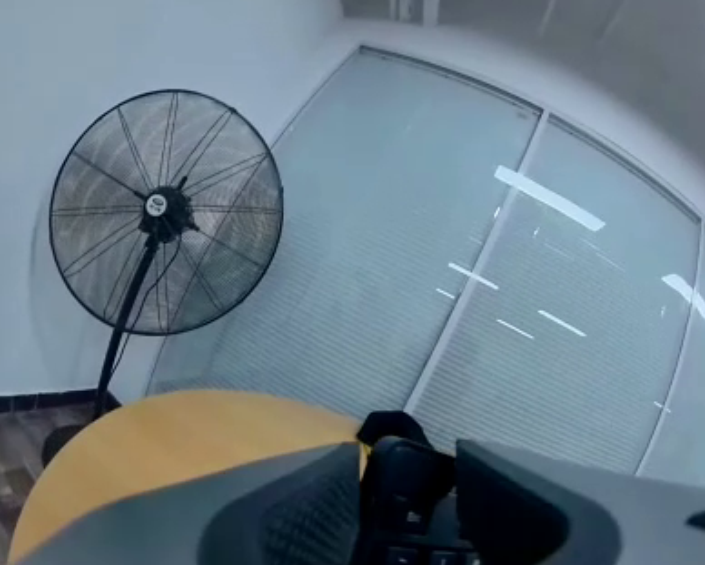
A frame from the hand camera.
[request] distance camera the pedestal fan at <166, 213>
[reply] 82 centimeters
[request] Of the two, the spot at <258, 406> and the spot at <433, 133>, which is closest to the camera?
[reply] the spot at <258, 406>
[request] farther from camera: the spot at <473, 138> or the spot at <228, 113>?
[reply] the spot at <473, 138>
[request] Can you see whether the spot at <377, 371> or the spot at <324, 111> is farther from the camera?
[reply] the spot at <324, 111>
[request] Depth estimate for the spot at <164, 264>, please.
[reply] 89 centimeters
